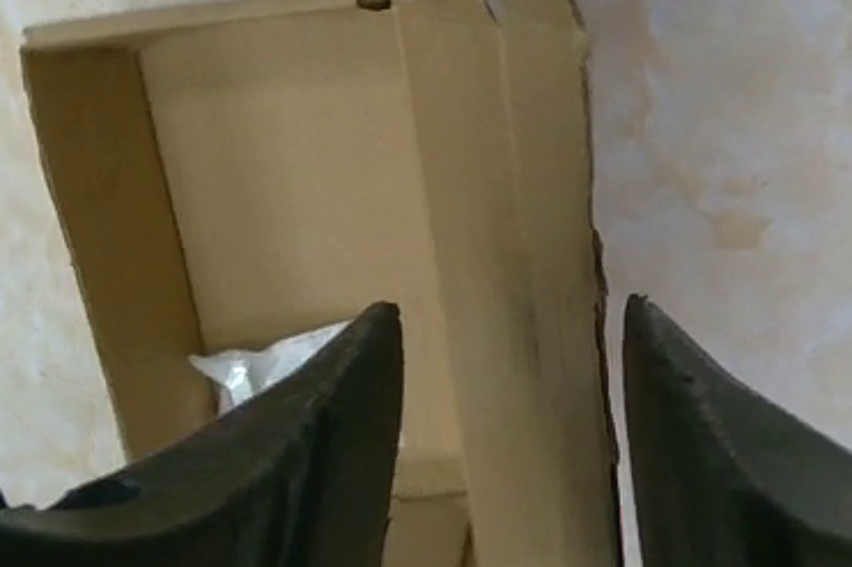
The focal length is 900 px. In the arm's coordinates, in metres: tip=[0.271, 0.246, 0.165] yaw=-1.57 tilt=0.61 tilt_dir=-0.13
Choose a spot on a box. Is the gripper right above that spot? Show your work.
Box: at (279, 164)
Spot straight below the gripper: (476, 140)
Offset right in the image: about -0.062 m
Offset up in the image: about -0.006 m
Image right, in the arm's axes = (cos(yaw), sin(yaw)) = (cos(-1.57), sin(-1.57)) = (0.001, -1.000)
Image up, in the arm's axes = (-sin(yaw), cos(yaw)) = (1.000, 0.001)
Move = offset right * image right + offset up * image up = -0.062 * (0.001, -1.000) + (-0.006) * (1.000, 0.001) = (-0.006, 0.062) m
New position = tip + move = (0.271, 0.246) + (-0.006, 0.062) = (0.265, 0.308) m
Length of the move = sqrt((-0.006)^2 + 0.062^2) = 0.062 m
Lined up (within 0.02 m)? 0.062 >= 0.02, so no
